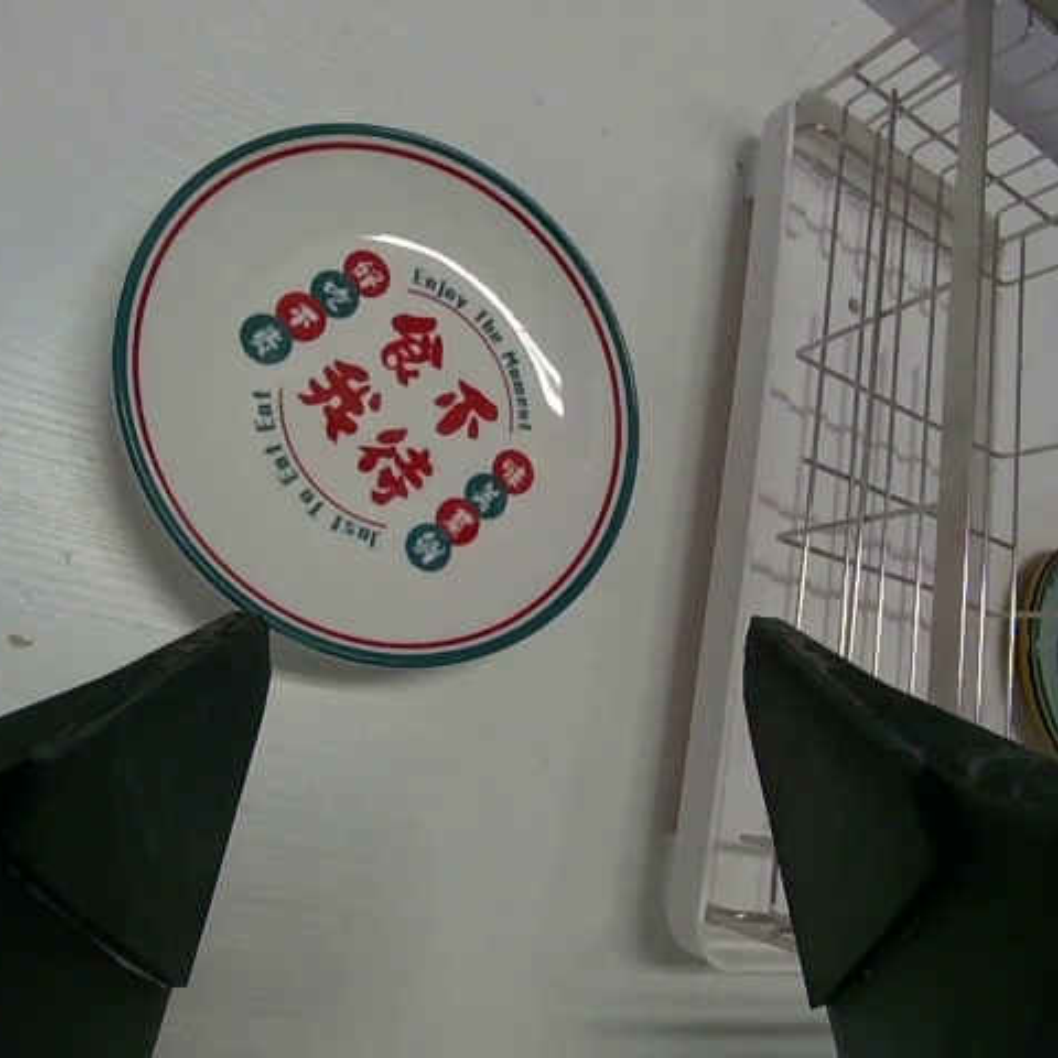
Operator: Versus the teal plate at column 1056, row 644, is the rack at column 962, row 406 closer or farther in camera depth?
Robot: closer
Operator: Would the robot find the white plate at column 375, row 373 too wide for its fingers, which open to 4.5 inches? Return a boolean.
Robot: true
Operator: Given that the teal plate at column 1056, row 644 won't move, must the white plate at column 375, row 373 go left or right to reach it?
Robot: right
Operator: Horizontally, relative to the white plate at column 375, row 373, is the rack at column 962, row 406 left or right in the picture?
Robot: right
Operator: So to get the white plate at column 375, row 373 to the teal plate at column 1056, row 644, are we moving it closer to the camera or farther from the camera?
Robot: farther
